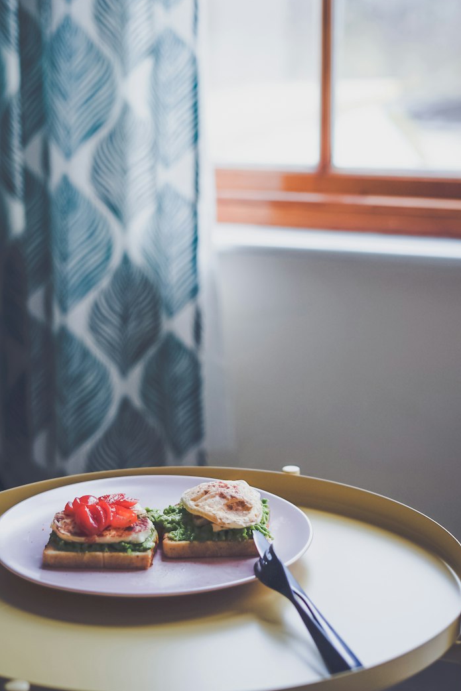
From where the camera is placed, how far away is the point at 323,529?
1.26 m

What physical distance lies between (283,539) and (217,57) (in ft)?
4.40

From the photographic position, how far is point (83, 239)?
2023 mm

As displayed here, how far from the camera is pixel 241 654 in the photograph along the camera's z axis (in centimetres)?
98

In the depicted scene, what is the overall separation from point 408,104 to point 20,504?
1241mm

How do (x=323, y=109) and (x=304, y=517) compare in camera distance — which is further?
(x=323, y=109)

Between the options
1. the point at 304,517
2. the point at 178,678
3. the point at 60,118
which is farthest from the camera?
the point at 60,118

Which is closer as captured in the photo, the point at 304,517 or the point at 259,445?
the point at 304,517

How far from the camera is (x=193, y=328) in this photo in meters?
2.03

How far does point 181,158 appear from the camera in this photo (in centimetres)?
196

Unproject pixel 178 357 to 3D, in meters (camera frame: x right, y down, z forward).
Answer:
(-0.11, 0.02, 2.05)

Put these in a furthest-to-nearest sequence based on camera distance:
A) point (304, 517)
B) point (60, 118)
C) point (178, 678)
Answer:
1. point (60, 118)
2. point (304, 517)
3. point (178, 678)

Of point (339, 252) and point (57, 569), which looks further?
point (339, 252)

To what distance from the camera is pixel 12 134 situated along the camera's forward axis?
202 cm

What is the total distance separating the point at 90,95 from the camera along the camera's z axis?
6.43 ft

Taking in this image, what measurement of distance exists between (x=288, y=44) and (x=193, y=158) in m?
0.37

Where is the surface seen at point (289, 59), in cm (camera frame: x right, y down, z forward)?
(13, -61, 213)

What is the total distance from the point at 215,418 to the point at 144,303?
286mm

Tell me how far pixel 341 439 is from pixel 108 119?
81cm

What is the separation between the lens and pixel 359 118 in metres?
2.11

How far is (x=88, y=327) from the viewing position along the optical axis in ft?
6.75

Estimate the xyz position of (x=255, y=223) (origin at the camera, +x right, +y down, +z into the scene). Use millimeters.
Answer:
(56, -271, 2212)

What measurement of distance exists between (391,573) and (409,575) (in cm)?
2
